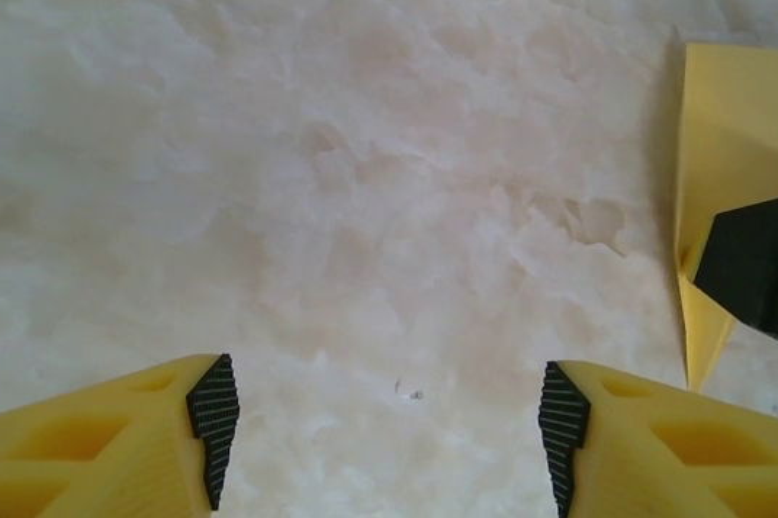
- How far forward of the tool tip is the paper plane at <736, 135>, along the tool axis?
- The paper plane at <736, 135> is 233 mm ahead.
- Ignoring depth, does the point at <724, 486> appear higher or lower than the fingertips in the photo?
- The point at <724, 486> is lower in the photo.
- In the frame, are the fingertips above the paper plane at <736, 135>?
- No.
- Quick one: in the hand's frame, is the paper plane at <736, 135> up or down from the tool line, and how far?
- Shift 48 mm down.
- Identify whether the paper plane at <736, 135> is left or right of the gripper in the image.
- Right, no doubt.
